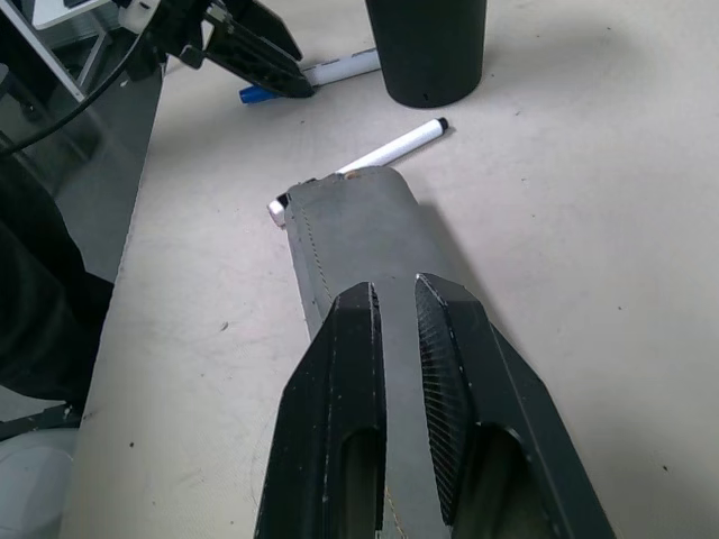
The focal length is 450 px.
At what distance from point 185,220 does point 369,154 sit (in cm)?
11.4

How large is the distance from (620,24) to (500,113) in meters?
0.114

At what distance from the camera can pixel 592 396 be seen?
5.99 inches

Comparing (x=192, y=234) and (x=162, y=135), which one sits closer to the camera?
(x=192, y=234)

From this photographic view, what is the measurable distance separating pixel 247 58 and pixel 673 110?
242 millimetres

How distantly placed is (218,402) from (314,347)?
0.130 metres

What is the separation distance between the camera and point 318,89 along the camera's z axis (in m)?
0.316

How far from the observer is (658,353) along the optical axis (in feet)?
0.513

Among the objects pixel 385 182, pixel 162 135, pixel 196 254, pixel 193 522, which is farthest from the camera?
pixel 162 135

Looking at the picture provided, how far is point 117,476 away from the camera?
17.5 cm

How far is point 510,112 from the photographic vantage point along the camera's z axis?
255mm

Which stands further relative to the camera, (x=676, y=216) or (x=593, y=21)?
(x=593, y=21)

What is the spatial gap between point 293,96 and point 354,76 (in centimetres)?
4.6

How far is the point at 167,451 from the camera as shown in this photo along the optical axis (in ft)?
0.580

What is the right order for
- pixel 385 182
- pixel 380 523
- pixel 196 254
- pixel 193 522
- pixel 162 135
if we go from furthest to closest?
pixel 162 135, pixel 196 254, pixel 385 182, pixel 193 522, pixel 380 523

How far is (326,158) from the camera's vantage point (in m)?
0.266

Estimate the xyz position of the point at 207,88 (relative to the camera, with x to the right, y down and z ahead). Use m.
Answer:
(-0.118, -0.144, 0.355)

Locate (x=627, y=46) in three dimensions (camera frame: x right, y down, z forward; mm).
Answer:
(166, -135, 269)

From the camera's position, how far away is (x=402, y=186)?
198 mm

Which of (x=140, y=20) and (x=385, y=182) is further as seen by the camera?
(x=140, y=20)

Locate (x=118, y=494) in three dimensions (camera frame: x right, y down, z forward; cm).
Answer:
(-9.2, 8.8, 17.1)

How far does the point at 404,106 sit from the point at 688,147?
0.500 ft

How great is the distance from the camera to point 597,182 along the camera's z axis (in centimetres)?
21.0
